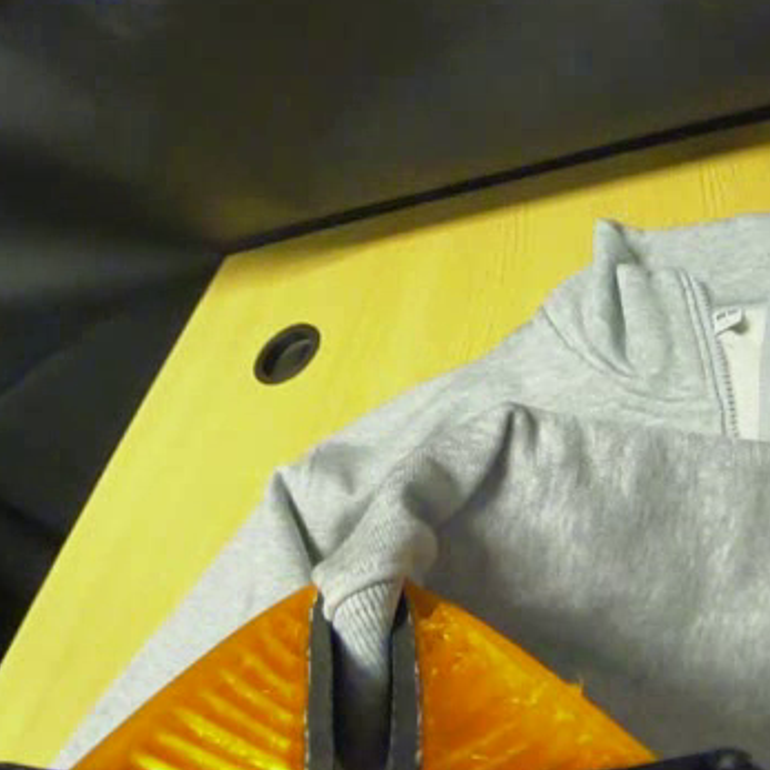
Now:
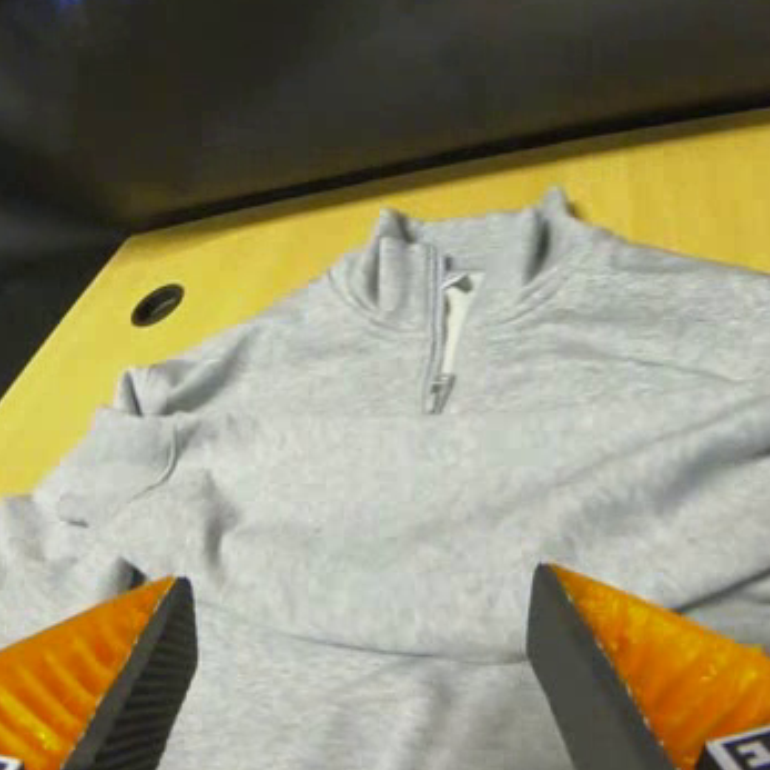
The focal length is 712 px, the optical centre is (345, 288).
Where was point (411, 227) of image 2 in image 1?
[633, 242]
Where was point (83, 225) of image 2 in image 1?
[170, 248]
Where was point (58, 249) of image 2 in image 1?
[144, 281]
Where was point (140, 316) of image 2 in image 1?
[266, 366]
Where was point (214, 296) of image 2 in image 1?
[364, 341]
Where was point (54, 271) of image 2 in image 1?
[142, 307]
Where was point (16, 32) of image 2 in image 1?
[62, 17]
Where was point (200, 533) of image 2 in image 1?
hidden
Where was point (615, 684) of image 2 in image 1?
on the gripper
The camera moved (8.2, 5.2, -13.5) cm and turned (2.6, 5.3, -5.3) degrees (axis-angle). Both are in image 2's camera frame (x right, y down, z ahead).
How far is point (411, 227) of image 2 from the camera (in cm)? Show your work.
Same point in image 1: (633, 242)
Lens distortion: too large to triangulate
Depth by eye ≈ 53.6 cm
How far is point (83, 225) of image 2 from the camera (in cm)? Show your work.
Same point in image 1: (170, 248)
Lens distortion: too large to triangulate
Depth by eye ≈ 70.8 cm
